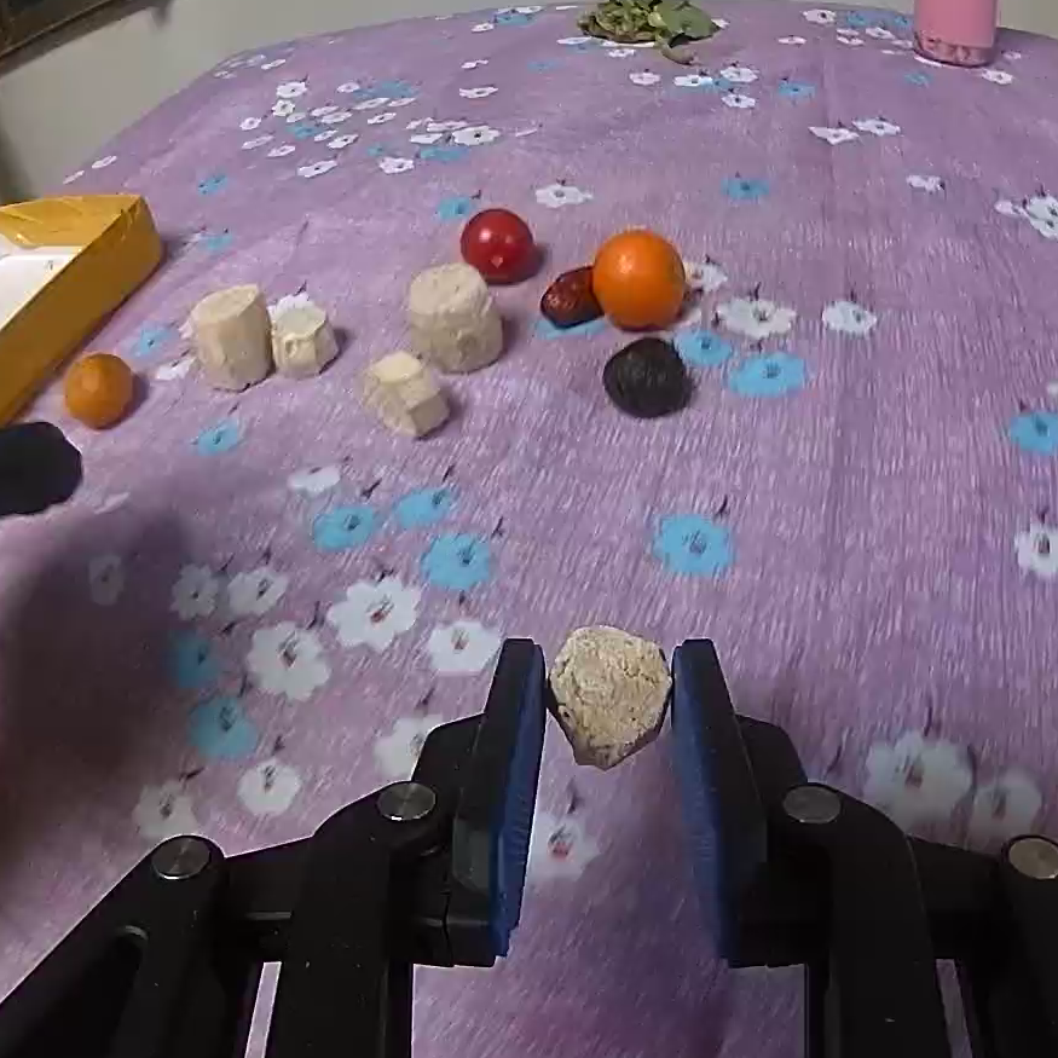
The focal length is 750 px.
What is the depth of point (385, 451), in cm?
23.7
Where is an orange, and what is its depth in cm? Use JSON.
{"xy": [635, 271], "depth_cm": 24.5}
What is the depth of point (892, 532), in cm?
19.6
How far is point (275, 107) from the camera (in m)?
0.514
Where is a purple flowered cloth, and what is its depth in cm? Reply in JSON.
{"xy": [1017, 495], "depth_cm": 19.8}
